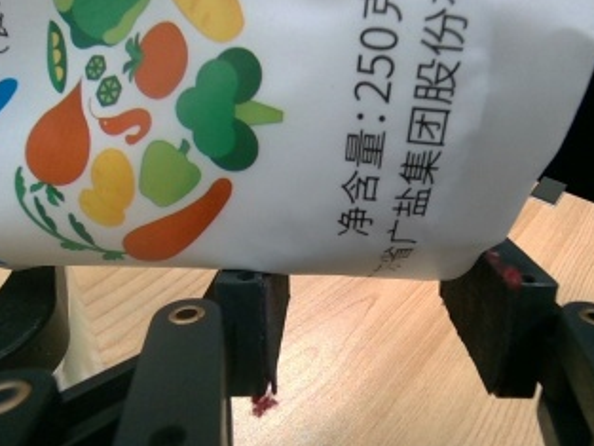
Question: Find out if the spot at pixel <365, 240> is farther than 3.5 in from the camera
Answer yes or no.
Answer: No.

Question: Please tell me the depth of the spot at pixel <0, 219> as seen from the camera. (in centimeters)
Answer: Around 6.5 cm.

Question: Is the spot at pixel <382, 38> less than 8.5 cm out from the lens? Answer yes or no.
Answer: Yes.

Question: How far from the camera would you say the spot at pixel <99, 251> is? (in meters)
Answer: Around 0.066 m.

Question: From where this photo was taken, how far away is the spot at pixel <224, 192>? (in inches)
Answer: Around 2.4 in.

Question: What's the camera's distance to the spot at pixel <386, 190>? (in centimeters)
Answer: Around 5.9 cm.

